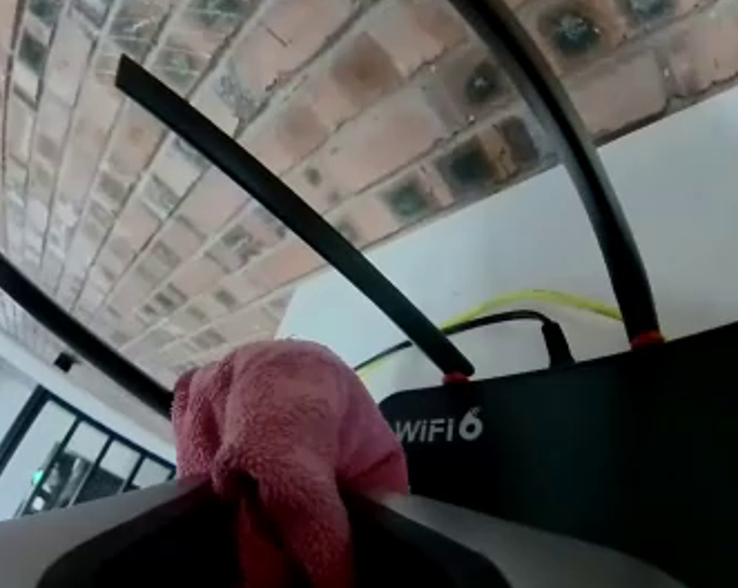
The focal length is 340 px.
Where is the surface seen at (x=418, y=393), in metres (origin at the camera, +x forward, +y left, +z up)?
(0.159, -0.024, -0.047)

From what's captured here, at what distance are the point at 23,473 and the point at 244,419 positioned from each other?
1.839m

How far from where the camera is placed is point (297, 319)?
38.4 centimetres

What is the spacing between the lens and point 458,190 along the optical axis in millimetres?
319

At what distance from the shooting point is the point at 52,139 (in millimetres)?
315

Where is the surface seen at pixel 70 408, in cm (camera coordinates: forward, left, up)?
(106.4, 129.6, -52.0)

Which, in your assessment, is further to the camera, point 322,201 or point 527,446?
point 322,201

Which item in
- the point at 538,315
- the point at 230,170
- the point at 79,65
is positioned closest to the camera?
the point at 230,170

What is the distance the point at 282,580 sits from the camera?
0.072 meters

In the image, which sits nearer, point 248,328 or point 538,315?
point 538,315

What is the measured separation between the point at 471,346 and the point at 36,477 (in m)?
1.849

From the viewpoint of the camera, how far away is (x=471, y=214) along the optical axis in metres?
0.312

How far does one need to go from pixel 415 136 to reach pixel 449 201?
0.072 m

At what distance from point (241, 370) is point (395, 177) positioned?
0.269m

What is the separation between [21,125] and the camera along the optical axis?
297 mm

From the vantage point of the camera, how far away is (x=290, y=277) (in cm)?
45.1

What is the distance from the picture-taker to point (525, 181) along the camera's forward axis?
294 millimetres

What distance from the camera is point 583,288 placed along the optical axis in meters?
0.197

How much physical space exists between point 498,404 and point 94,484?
185.3 cm

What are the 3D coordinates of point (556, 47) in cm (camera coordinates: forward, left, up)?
(21.5, -14.6, 17.8)

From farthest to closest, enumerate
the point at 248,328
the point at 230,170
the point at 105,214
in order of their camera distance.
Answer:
the point at 248,328 > the point at 105,214 > the point at 230,170

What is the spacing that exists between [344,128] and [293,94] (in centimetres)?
5.5
